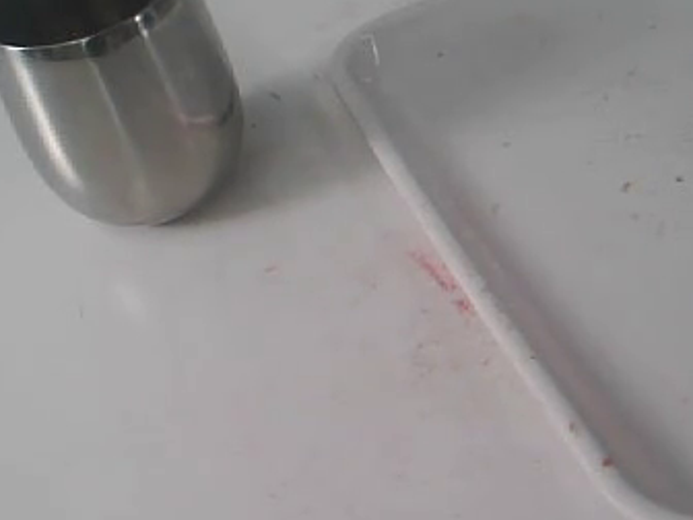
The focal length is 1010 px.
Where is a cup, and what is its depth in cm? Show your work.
Pixel: (112, 91)
Edge pixels: (13, 127), (219, 37)
Size in the image = √((219 − 13)² + (127 − 37)²) = 225 px
True size ≈ 10.0 cm
Distance = focal length × true size ÷ size in the image = 1010 × 10.0 ÷ 225 = 44.9 cm
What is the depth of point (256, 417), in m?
0.40
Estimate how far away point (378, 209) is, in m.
0.47
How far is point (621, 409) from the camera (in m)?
0.37
